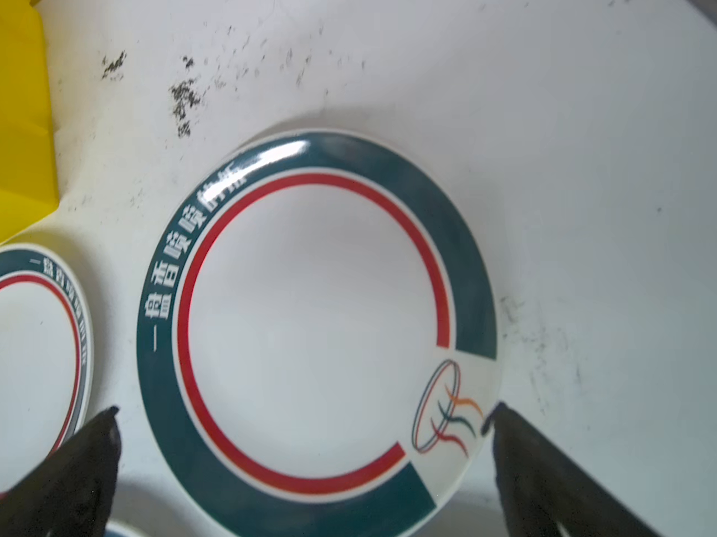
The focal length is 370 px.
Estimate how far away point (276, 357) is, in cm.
21.8
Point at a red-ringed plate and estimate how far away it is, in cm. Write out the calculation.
Position in the image: (312, 314)
Opposite edges: (137, 341), (498, 341)
Apparent size = 498 - 137 = 361 px
Physical size ≈ 19.9 cm
Depth = focal length * physical size / apparent size = 370 * 19.9 / 361 = 20.4 cm
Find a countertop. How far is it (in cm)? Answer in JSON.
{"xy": [584, 177], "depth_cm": 18.8}
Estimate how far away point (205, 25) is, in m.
0.303
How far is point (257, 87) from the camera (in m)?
0.270
